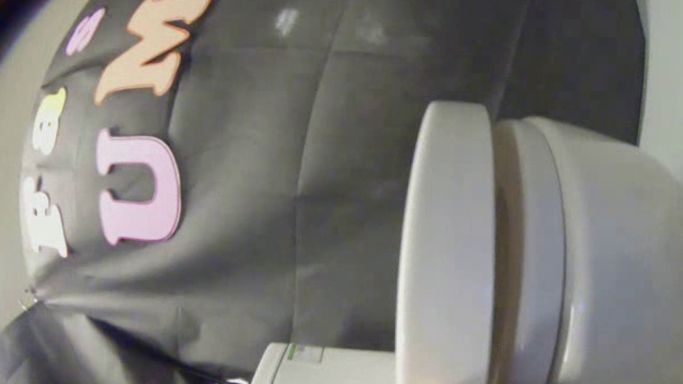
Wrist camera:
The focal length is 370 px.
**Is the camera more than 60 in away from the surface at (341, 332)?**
No

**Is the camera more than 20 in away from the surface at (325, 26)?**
Yes

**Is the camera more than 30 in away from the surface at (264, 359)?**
No

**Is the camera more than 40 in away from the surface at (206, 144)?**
No

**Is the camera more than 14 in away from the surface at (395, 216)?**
Yes

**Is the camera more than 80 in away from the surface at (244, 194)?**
No

